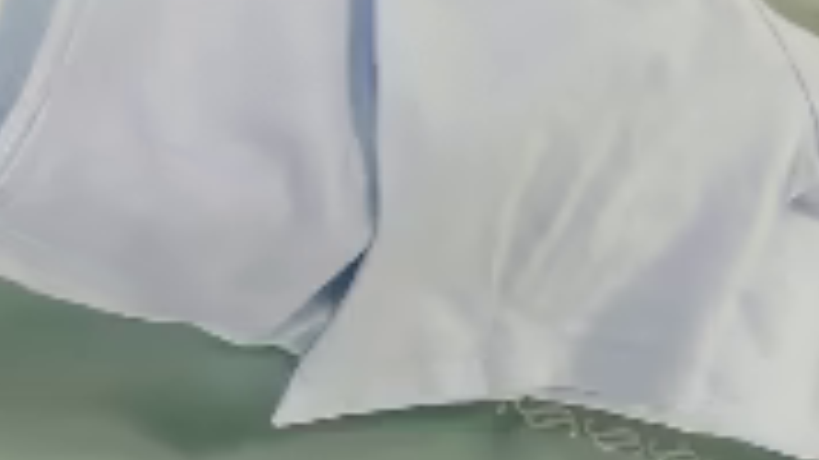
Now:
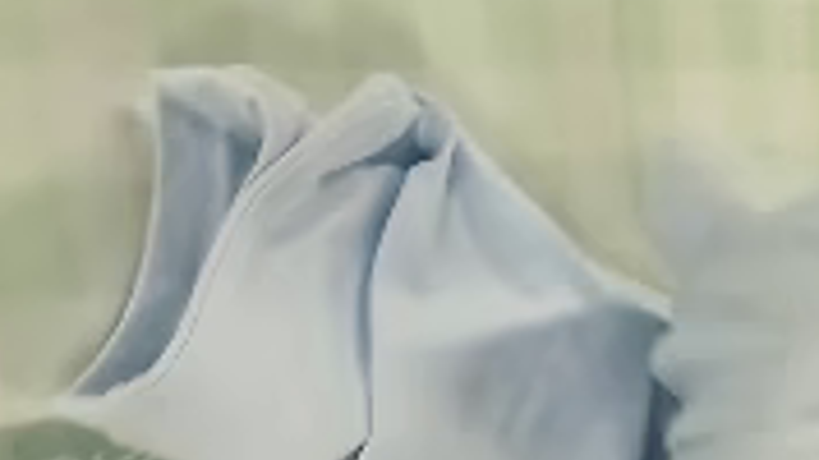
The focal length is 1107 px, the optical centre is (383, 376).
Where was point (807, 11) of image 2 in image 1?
out of view
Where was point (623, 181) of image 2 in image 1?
out of view
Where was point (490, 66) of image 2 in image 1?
out of view
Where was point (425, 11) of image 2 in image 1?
out of view
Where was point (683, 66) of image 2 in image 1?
out of view
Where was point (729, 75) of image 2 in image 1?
out of view
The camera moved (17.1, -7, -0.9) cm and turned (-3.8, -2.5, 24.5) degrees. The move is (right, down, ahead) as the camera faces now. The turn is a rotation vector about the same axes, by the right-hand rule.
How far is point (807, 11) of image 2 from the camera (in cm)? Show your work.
Same point in image 1: out of view, so can't triangulate
Estimated depth ≈ 60.7 cm
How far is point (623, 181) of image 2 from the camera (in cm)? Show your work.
Same point in image 1: out of view, so can't triangulate
Estimated depth ≈ 51.8 cm
